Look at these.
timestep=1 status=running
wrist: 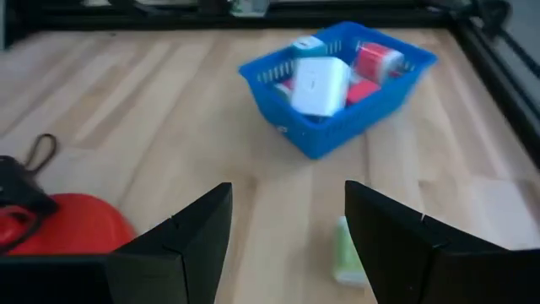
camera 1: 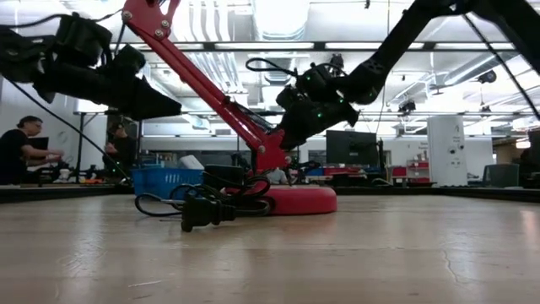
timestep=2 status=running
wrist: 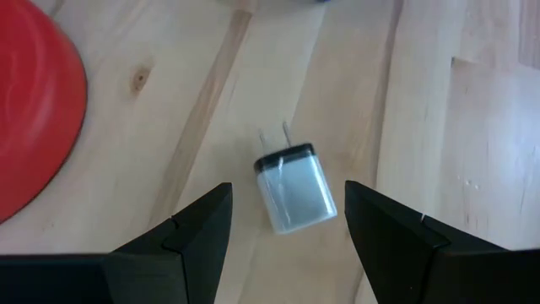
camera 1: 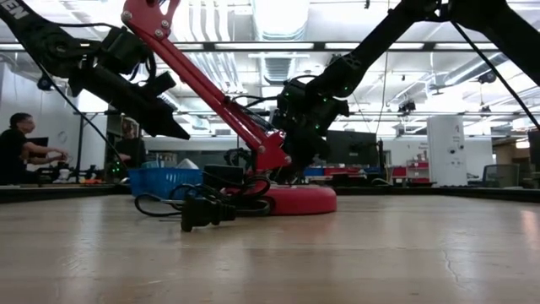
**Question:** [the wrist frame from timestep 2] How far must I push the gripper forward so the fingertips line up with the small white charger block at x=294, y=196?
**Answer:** 1.0 cm

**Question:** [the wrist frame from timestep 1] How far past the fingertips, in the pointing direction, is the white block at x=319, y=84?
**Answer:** 12.1 cm

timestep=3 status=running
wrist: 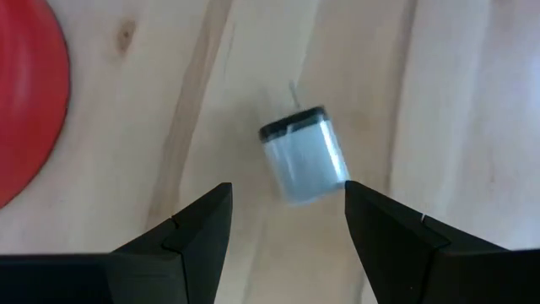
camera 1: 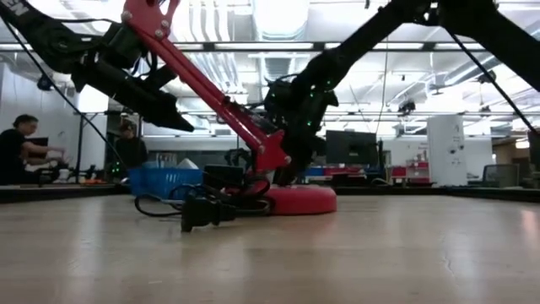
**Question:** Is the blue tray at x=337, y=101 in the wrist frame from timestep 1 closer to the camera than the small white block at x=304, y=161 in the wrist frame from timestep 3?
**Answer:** no

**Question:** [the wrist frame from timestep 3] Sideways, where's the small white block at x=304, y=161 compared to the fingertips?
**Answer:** right by 0.4 cm

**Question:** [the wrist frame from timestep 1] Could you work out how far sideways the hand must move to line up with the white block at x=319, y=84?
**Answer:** right by 2.8 cm

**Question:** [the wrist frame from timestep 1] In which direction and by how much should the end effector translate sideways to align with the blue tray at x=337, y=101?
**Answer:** right by 4.4 cm

